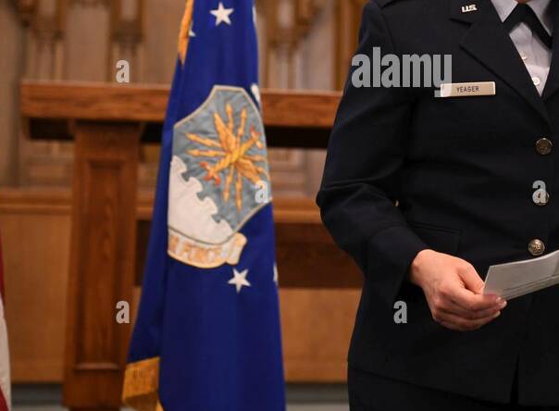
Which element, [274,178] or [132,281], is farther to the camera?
[274,178]

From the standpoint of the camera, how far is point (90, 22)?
23.6 feet

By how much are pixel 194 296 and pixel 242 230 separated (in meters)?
0.26

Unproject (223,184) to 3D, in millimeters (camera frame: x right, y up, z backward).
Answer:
(-178, 68, -3785)

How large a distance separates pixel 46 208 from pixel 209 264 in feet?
10.1

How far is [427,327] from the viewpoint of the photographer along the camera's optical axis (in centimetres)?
169

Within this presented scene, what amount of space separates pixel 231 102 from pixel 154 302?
2.26ft

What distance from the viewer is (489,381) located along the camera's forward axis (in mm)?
1648

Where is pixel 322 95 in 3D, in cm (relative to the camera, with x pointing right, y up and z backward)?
(16, 41, -436)

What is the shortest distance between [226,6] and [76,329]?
50.5 inches

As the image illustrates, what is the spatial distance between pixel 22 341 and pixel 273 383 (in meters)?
3.17

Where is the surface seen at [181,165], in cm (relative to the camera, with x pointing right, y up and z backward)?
(-31, 13, -379)

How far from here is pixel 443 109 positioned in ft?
5.66

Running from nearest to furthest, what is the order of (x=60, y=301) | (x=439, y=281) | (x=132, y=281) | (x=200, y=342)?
(x=439, y=281)
(x=200, y=342)
(x=132, y=281)
(x=60, y=301)

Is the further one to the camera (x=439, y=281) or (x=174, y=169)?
(x=174, y=169)

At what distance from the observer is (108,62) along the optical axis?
718 centimetres

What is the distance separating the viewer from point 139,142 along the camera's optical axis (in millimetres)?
4405

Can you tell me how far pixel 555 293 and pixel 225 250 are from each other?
2.12m

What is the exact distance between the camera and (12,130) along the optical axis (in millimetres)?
7135

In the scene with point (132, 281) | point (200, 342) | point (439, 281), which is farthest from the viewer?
point (132, 281)

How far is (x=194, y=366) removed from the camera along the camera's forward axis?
370cm

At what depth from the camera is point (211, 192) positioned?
3.78 m

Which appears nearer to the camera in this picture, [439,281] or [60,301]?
[439,281]
